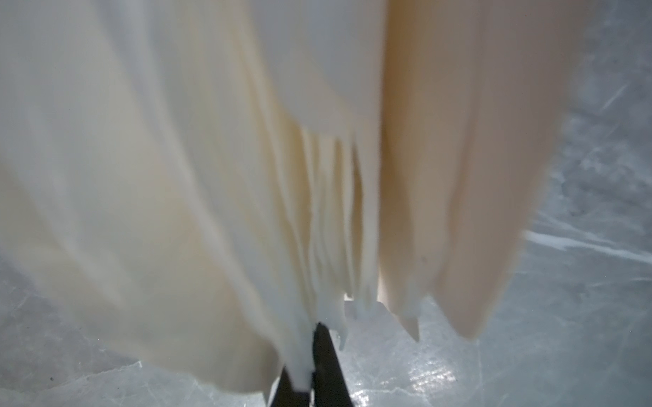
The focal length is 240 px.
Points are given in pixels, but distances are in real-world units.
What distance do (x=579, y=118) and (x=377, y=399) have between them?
6.52 inches

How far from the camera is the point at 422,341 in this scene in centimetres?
12.9

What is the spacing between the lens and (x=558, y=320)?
0.12 metres

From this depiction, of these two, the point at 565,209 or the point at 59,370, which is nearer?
the point at 565,209

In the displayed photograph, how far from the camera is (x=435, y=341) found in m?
0.13

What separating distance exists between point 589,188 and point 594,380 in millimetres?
87

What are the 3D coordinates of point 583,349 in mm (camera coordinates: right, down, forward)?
(124, 66, 122)

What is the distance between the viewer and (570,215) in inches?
4.72

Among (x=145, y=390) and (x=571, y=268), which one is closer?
(x=571, y=268)

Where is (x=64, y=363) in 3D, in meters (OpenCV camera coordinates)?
(-0.170, 0.098, 0.148)

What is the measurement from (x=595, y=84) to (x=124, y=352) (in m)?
0.29

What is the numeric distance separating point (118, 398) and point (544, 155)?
0.899 ft

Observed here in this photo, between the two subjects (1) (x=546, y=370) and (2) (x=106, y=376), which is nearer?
(1) (x=546, y=370)

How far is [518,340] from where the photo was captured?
125 millimetres

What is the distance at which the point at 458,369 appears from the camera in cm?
12.8

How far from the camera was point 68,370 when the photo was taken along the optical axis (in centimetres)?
14.8

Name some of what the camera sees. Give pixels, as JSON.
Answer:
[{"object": "white coffee filter", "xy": [296, 325]}]

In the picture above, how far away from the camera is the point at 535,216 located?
121mm
